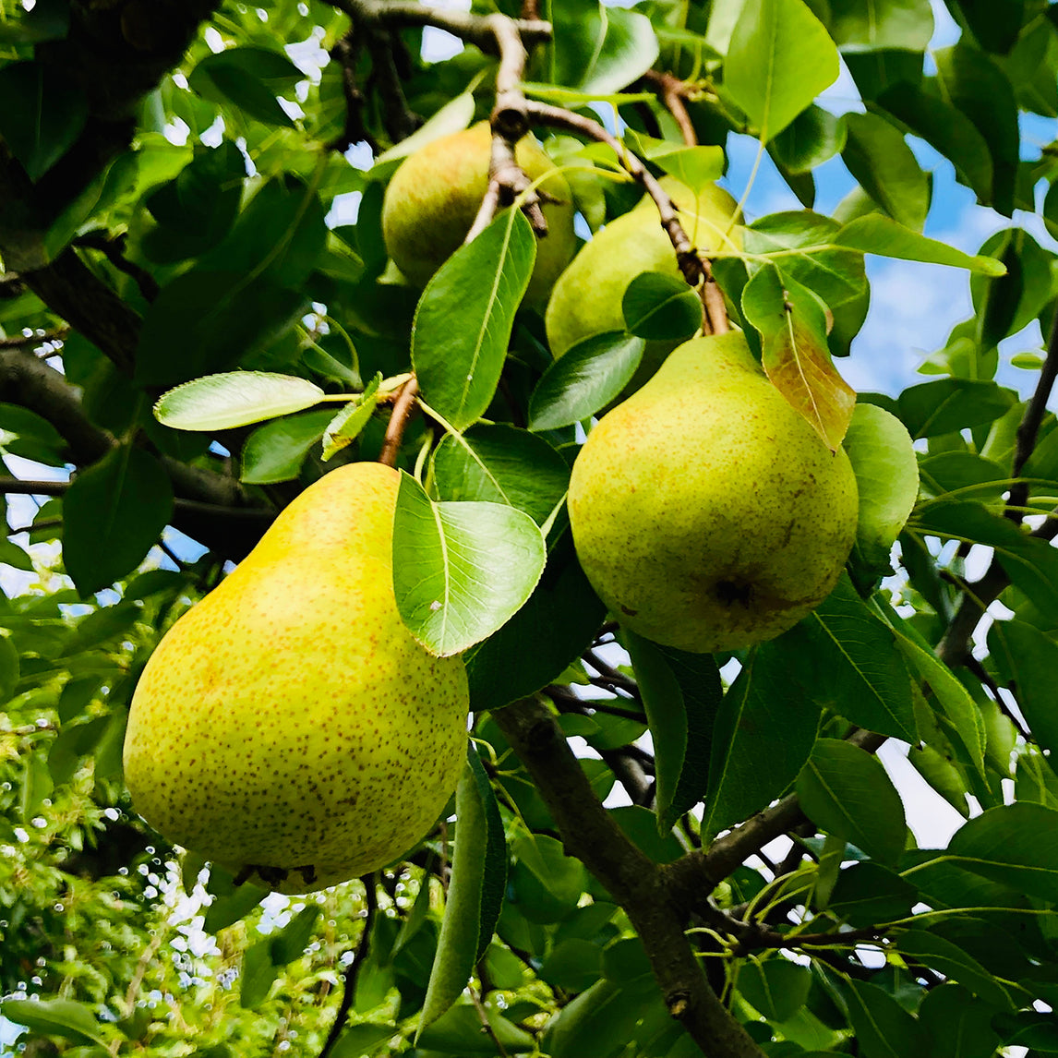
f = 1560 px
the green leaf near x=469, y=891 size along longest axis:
3.0 inches
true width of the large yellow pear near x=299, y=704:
2.8 inches
